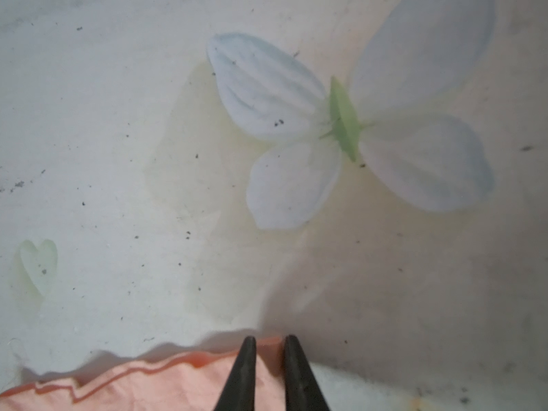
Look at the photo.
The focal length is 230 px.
**Question:** How far away does the surface at (464, 202) sit from the point where this was shot?
A: 81 mm B: 121 mm
**Answer:** A

**Question:** Which of the surface at (430, 328) and the surface at (218, 259) is the camera farther from?
A: the surface at (218, 259) B: the surface at (430, 328)
**Answer:** A

**Question:** For this image, determine the depth of the surface at (463, 294).
A: 53 mm B: 81 mm
**Answer:** B

**Question:** I'm trying to figure out how much farther back the surface at (88, 379) is than the surface at (530, 246). Any idea?
A: 89 mm B: 50 mm
**Answer:** B

